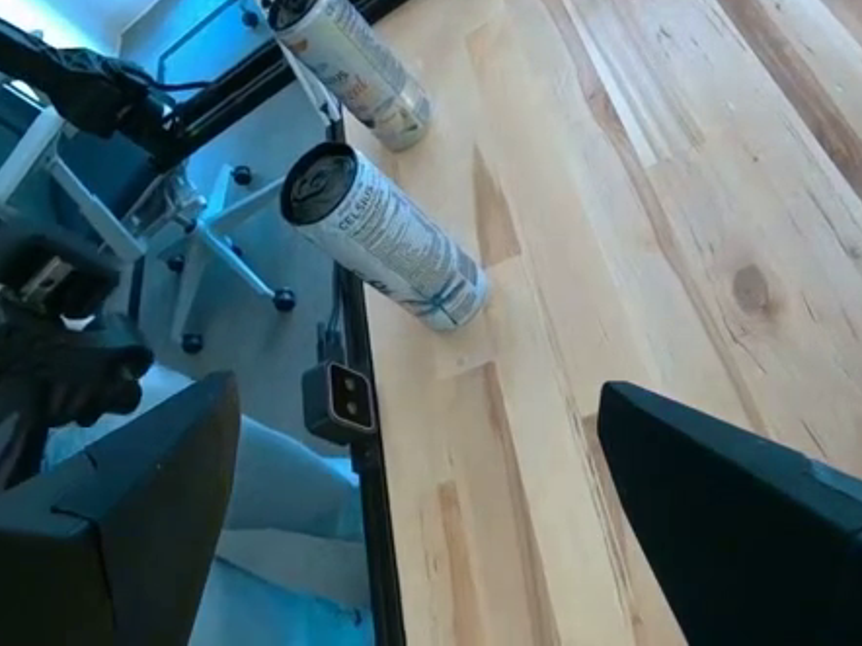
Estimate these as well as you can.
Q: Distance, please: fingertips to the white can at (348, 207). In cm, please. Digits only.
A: 24.6
